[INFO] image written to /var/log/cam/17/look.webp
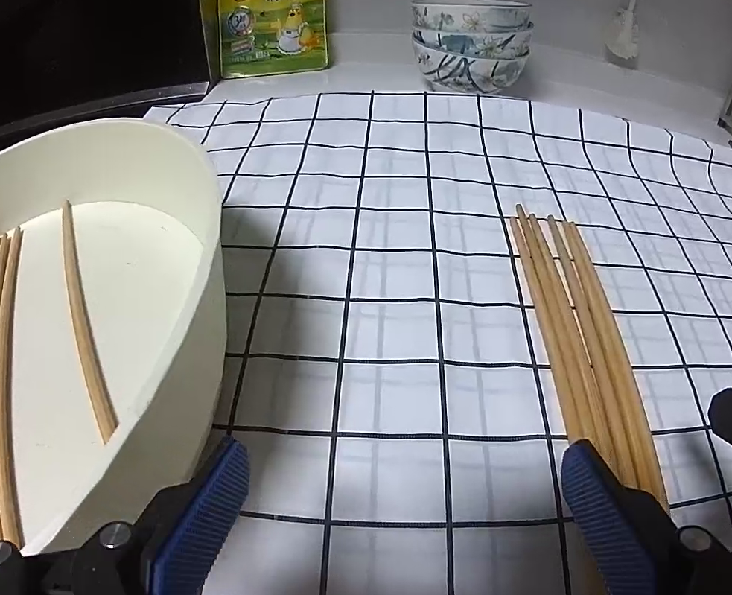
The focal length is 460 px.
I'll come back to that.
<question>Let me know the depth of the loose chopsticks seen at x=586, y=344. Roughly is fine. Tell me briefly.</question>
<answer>Close to 22 cm.</answer>
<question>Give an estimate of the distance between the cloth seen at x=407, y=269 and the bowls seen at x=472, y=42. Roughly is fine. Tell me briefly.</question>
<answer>Looks like 24 cm.</answer>
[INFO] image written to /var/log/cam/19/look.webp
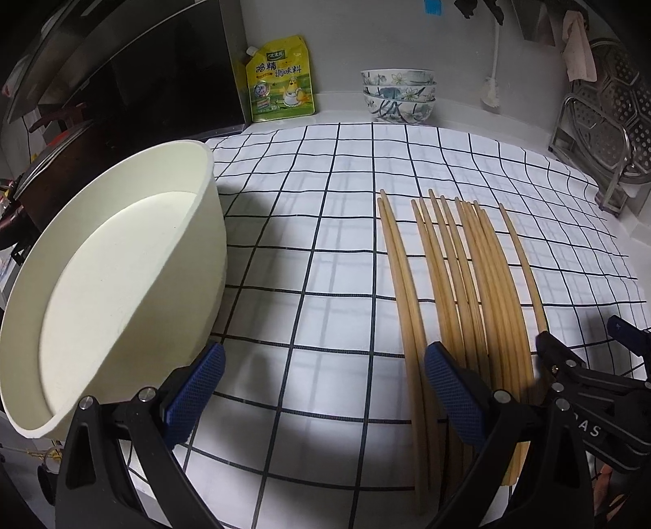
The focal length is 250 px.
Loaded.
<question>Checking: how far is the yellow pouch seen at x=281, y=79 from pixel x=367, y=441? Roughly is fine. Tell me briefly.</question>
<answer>Around 53 cm, point to point.</answer>
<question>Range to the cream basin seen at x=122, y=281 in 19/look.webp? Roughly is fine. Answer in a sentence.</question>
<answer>It's about 16 cm away.</answer>
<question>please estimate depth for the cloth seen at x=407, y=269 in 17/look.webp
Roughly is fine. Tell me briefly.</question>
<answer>Roughly 26 cm from the viewpoint.</answer>
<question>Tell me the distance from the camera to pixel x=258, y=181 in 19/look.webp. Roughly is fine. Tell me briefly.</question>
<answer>Roughly 26 cm from the viewpoint.</answer>
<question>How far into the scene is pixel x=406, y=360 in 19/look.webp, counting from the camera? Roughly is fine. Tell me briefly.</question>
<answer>13 cm, roughly.</answer>
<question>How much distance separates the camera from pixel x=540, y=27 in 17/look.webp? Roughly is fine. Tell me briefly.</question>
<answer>Depth: 44 cm.</answer>
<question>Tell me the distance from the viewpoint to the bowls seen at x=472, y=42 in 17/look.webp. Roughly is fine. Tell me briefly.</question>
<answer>About 35 cm from the camera.</answer>
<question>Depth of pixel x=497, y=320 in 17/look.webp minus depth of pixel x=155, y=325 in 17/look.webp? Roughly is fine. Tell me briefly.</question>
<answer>Roughly 3 cm farther from the camera.</answer>
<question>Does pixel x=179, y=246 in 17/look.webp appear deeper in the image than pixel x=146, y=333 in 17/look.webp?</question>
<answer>yes</answer>
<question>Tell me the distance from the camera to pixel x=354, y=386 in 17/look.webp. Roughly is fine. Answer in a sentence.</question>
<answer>I'd estimate 21 cm.</answer>
